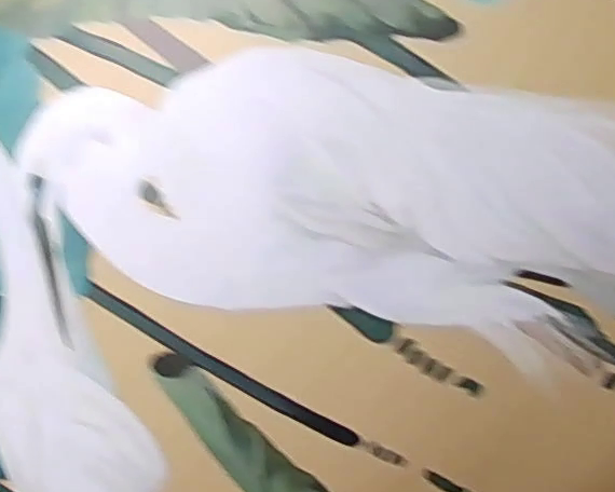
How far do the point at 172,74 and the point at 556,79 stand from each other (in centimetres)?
26.1

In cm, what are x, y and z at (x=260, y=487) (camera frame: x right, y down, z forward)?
(-3.5, 20.5, 58.9)

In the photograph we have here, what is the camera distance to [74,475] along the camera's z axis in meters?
0.64

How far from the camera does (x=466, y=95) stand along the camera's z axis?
0.45 m

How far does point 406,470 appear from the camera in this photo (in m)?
0.55

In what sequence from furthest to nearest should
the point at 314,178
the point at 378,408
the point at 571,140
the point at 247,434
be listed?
the point at 247,434
the point at 378,408
the point at 314,178
the point at 571,140

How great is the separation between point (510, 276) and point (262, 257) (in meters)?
0.18

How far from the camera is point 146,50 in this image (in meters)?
0.49

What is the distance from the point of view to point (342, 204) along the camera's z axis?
0.49m

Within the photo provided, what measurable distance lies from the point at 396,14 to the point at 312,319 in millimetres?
222

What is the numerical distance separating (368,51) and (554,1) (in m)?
0.13

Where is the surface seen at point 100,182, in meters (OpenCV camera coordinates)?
(-0.155, -0.046, 0.531)

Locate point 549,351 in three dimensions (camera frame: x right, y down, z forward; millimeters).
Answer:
(174, 79, 493)

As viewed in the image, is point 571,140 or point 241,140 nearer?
point 571,140

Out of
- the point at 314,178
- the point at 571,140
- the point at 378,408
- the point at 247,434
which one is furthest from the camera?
the point at 247,434

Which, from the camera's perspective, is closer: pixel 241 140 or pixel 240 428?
pixel 241 140

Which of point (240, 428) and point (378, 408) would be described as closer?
point (378, 408)

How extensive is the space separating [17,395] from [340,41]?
0.43 m

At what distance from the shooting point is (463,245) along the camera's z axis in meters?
0.48

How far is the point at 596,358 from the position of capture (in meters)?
0.49

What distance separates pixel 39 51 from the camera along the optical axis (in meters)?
0.51

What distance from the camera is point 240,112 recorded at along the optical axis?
48.9 cm

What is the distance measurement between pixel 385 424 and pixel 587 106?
0.895 ft
